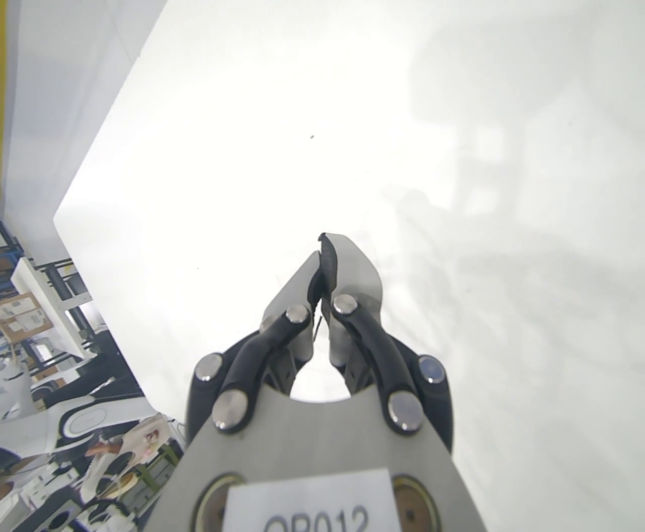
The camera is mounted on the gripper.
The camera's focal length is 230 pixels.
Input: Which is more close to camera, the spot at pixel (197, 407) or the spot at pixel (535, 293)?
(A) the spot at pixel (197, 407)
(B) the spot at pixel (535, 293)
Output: A
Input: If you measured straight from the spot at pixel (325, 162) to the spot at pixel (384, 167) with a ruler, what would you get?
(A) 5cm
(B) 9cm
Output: A
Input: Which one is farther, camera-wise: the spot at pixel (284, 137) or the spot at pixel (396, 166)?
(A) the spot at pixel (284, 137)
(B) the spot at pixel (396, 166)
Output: A
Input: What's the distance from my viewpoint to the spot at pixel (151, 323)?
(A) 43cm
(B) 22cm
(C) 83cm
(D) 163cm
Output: A
